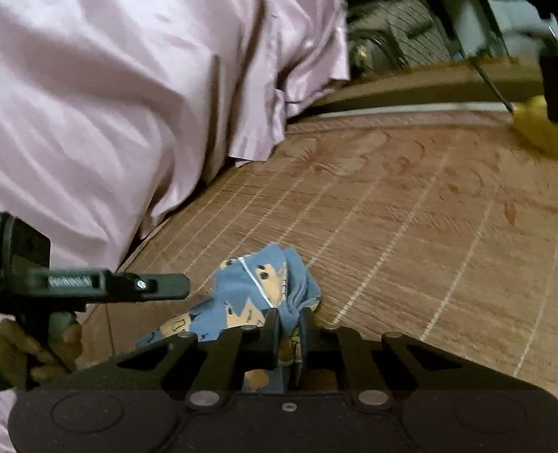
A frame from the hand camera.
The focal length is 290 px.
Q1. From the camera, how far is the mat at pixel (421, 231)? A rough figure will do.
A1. Roughly 8 inches.

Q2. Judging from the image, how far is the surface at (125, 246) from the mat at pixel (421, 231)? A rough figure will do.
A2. Roughly 21 inches.

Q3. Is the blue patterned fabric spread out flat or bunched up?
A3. It is bunched up, with part of it standing up in a peak.

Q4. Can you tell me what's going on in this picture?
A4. Black gripper jaws are at a crumpled piece of patterned fabric, with shiny pale pink cloth nearby and another black device reaching in from the left.

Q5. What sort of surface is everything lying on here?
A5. A brown surface with pale lines

